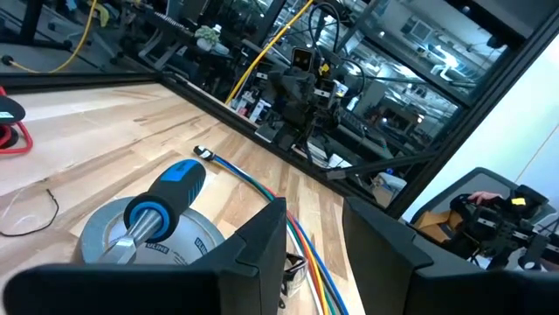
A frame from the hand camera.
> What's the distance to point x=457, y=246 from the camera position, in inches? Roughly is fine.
32 inches
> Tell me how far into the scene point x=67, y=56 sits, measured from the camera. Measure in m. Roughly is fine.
2.49 meters
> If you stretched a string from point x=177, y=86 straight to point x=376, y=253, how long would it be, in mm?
770 millimeters
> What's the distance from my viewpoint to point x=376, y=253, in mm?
72 millimeters
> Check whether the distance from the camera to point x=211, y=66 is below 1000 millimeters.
no
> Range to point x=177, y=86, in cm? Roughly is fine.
75 centimeters
